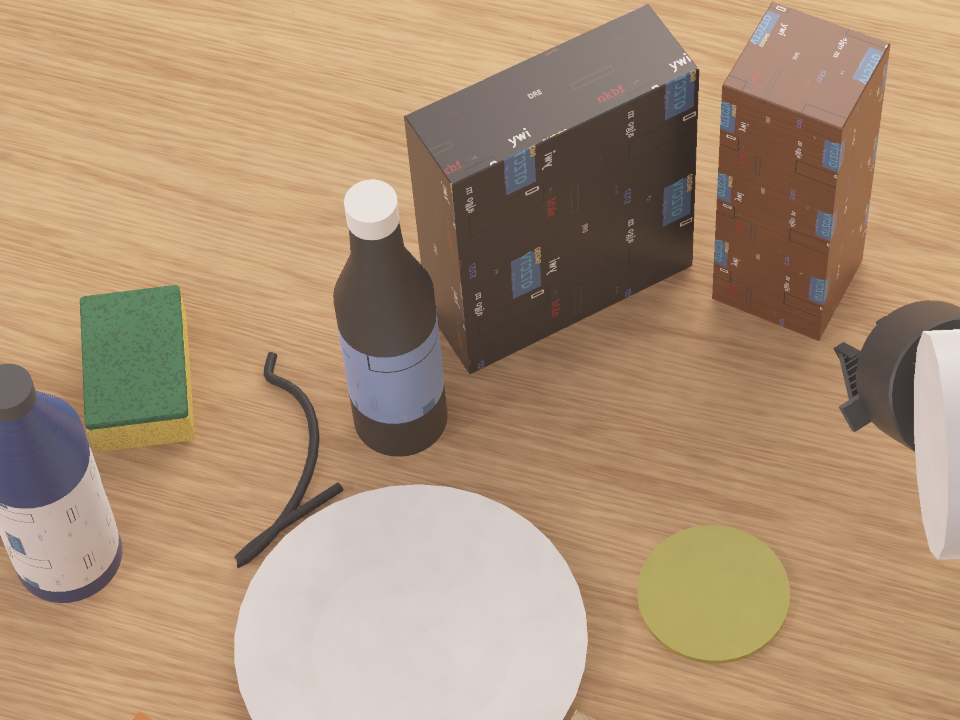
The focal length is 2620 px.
What's nearer the camera in this picture, the box at (556, 186) or the point at (911, 331)?
The point at (911, 331).
Which of the two, the bottle at (52, 495) or the point at (889, 120), is further from the camera?
The point at (889, 120).
How far into the scene is the plate at (412, 614), counting from the camera?
Approximately 158 cm.
Is the point at (886, 149) more than 86 cm from where the picture was taken?
Yes.
depth from camera for the point at (601, 386)
Approximately 167 cm.
